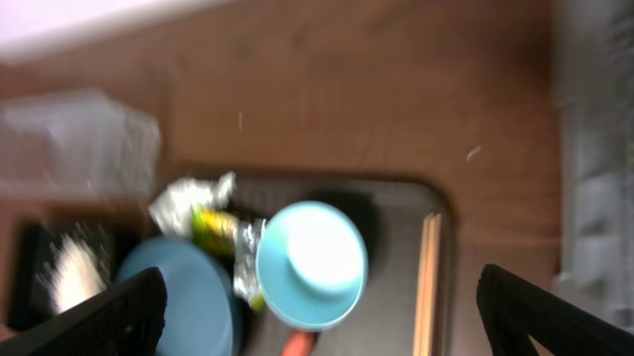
To come at the foil wrapper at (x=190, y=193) from its side facing away from the gripper, should you approach it from its right or left, in the camera's view?
left

After spinning the image a full circle, would the foil wrapper lie left or right of centre?
left

